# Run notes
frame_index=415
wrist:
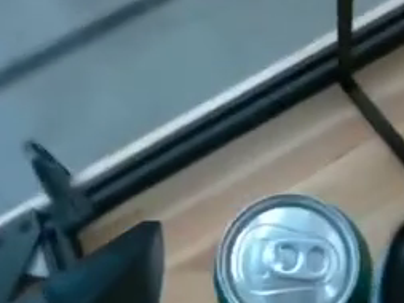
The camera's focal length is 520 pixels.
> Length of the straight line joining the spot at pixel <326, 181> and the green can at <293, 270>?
149 mm
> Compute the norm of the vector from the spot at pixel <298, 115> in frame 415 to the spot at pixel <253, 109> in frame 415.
33 mm
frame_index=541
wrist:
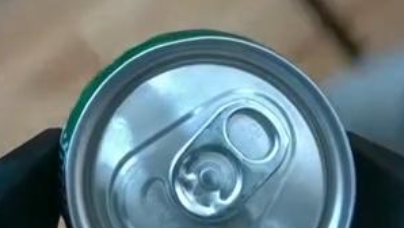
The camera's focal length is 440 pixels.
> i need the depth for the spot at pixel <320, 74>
242 mm
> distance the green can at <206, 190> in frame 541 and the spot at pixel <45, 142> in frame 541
38 mm
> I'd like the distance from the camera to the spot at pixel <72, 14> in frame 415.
1731 mm
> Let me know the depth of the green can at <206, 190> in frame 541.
84 mm
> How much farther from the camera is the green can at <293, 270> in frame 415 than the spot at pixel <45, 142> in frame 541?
103 mm
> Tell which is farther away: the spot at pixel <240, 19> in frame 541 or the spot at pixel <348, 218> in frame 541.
the spot at pixel <240, 19> in frame 541
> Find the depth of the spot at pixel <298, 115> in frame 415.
366 mm
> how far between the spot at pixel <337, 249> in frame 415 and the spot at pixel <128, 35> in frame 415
1505 mm
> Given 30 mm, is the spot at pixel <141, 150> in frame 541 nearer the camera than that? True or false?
false
